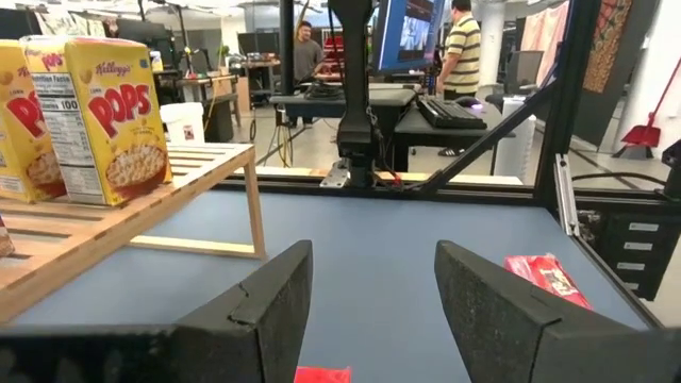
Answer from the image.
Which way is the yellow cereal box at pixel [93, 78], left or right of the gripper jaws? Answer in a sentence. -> Relative to the end effector, the yellow cereal box at pixel [93, 78] falls on the left.
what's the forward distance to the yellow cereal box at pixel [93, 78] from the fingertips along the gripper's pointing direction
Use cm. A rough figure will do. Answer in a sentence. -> The forward offset of the yellow cereal box at pixel [93, 78] from the gripper's fingertips along the gripper's pointing direction is 16 centimeters.
